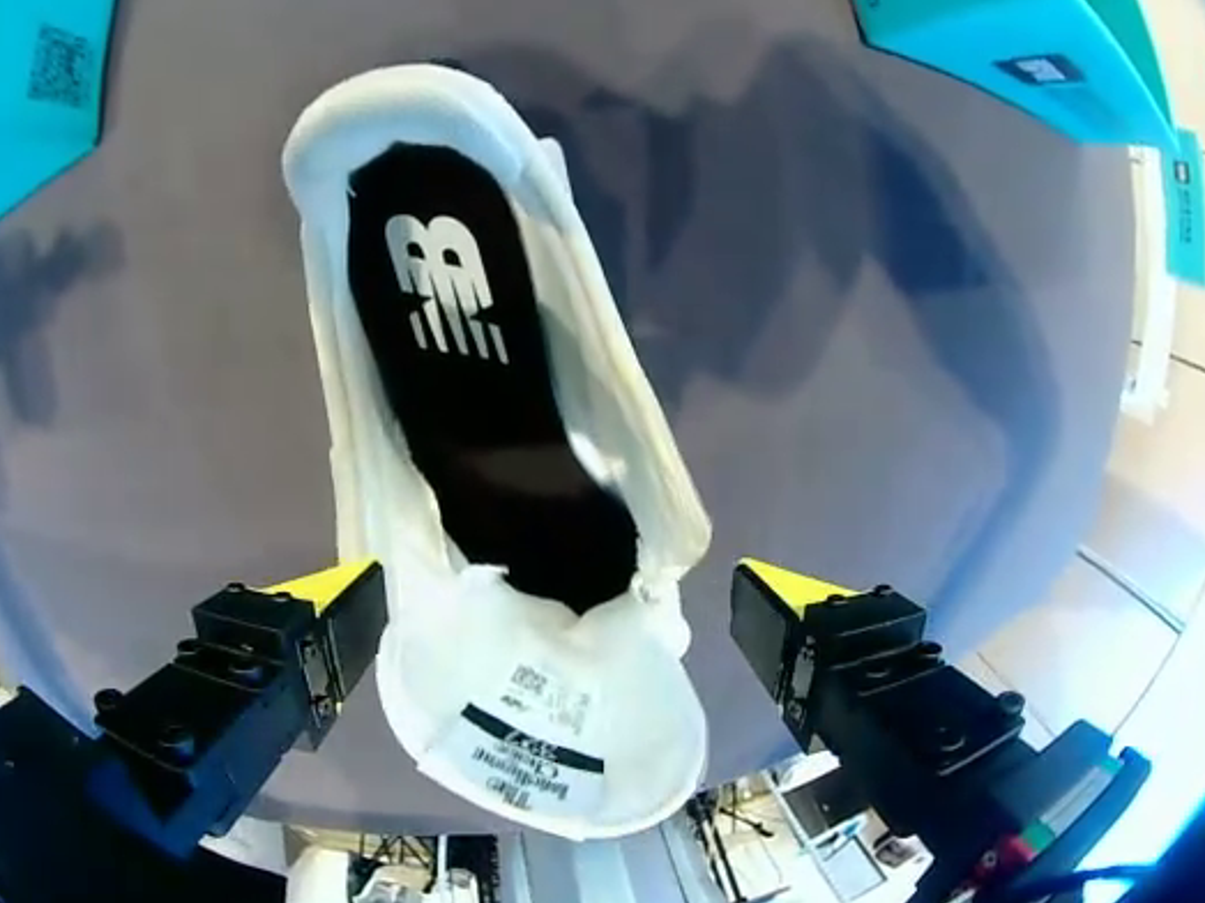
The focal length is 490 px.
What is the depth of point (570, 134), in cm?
17.9
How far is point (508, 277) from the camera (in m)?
0.15
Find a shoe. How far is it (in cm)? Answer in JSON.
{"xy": [491, 411], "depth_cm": 17.2}
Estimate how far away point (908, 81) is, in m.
0.19
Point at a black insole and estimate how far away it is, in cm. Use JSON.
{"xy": [441, 272], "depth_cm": 15.1}
